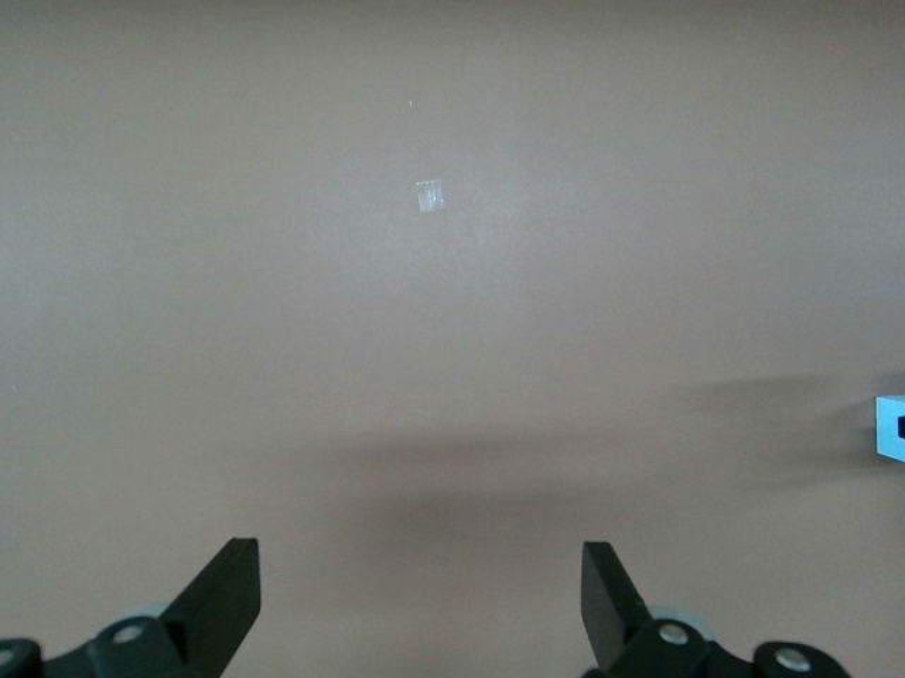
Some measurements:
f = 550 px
For pointing at the small pale scrap seen at (429, 189), the required shift in the wrist image is up.
Along the camera's viewing axis, the small pale scrap seen at (429, 189) is 54 cm out.
